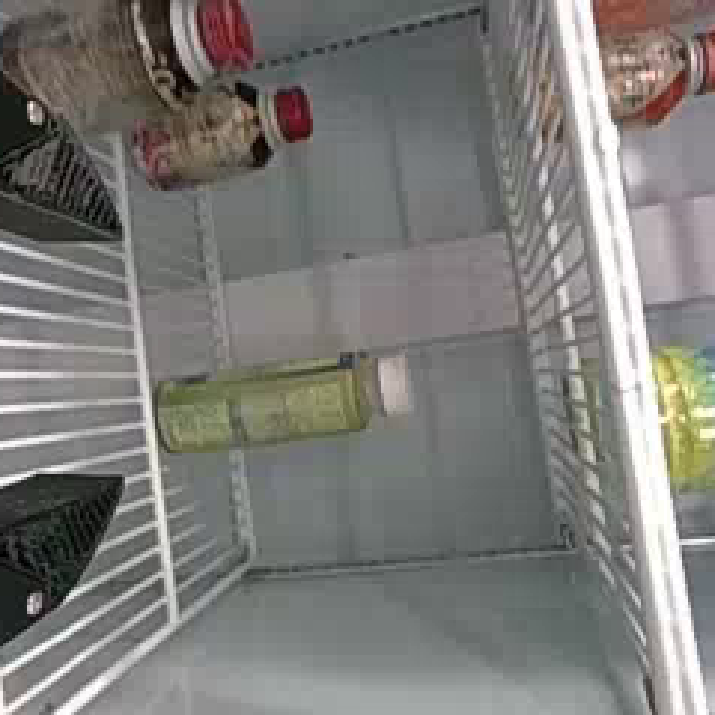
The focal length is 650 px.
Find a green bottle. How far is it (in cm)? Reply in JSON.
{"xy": [284, 403], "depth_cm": 42.9}
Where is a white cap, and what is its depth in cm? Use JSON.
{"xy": [391, 364], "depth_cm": 42.9}
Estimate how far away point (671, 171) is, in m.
0.55
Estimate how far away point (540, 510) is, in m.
0.56
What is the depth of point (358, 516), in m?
0.60
